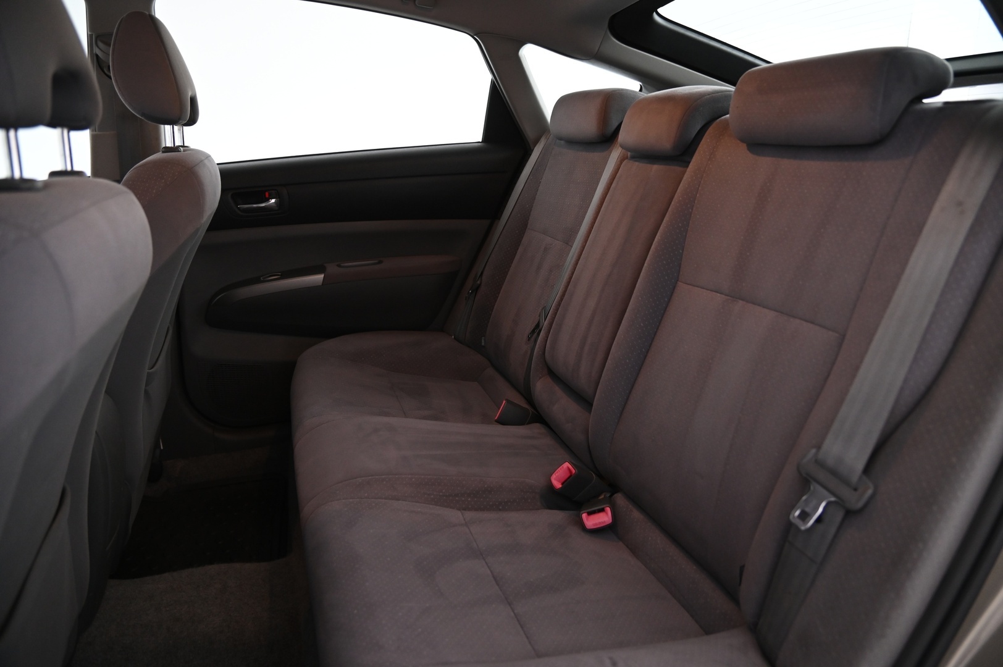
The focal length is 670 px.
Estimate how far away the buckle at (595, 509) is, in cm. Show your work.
Edges: (603, 493), (603, 527)
True size ≈ 5.2 cm
Size in the image = 527 - 493 = 34 px
Distance from the camera = focal length · true size / size in the image = 670 · 5.2 / 34 = 102.5 cm
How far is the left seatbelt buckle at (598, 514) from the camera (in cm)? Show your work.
Edges: (602, 493), (602, 528)
True size ≈ 5.2 cm
Size in the image = 528 - 493 = 35 px
Distance from the camera = focal length · true size / size in the image = 670 · 5.2 / 35 = 99.5 cm
